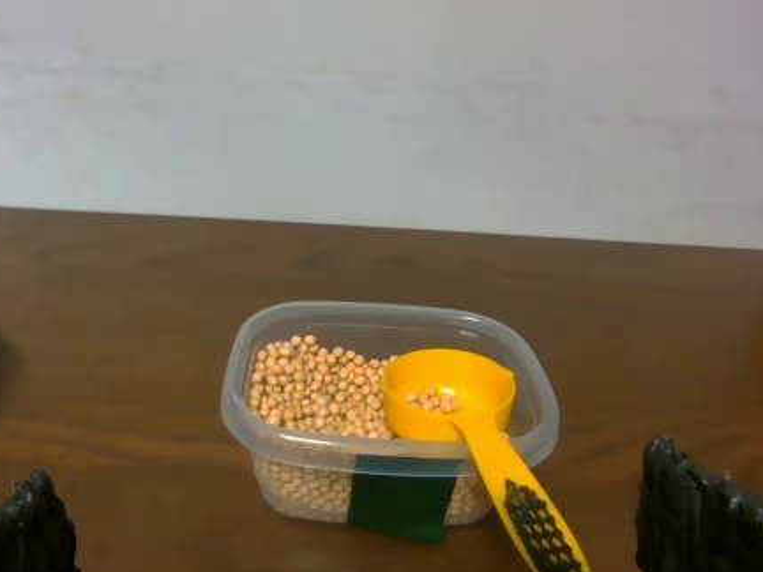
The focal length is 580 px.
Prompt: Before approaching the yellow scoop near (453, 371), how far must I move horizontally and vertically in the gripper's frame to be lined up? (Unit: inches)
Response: 2 inches right and 3 inches down.

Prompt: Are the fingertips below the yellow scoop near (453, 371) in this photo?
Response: Yes.

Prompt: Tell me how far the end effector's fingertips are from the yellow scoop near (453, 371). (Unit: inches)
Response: 9 inches.

